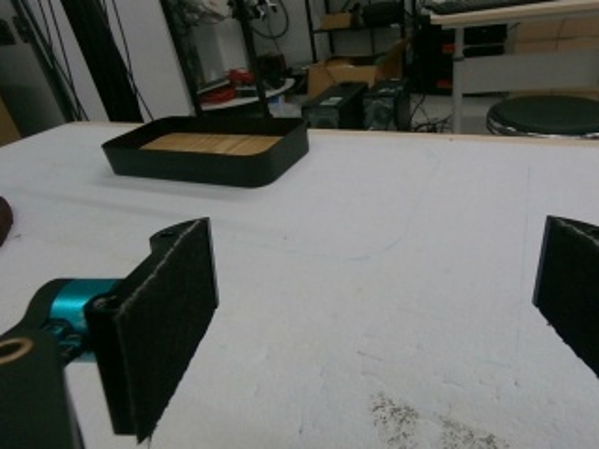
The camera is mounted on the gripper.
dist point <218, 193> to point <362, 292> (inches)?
~7.2 in

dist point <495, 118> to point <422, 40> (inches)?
~71.9 in

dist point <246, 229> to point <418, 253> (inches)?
~4.8 in

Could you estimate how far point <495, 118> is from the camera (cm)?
The camera is 103.2 cm from point <495, 118>.

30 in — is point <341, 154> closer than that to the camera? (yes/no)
Yes.

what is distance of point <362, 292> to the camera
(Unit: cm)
It's roughly 21.6 cm from the lens.

